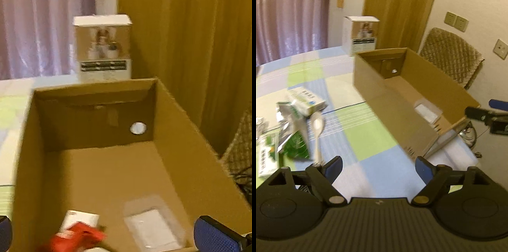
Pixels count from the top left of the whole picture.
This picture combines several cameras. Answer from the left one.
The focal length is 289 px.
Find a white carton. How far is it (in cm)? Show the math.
Location: (103, 49)
Opposite edges: (75, 49), (130, 46)
Size in pixels = sqrt((130 - 75)**2 + (49 - 46)**2) = 55 px
Real size ~ 12.7 cm
Distance = focal length * real size / size in pixels = 289 * 12.7 / 55 = 66.7 cm
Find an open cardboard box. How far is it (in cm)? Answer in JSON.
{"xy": [182, 152], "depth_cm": 38.6}
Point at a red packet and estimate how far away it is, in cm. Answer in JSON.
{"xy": [76, 242], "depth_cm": 30.7}
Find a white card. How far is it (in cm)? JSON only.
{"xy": [82, 217], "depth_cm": 35.8}
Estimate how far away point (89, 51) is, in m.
0.635
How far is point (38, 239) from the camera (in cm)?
34.7
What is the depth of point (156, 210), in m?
0.402
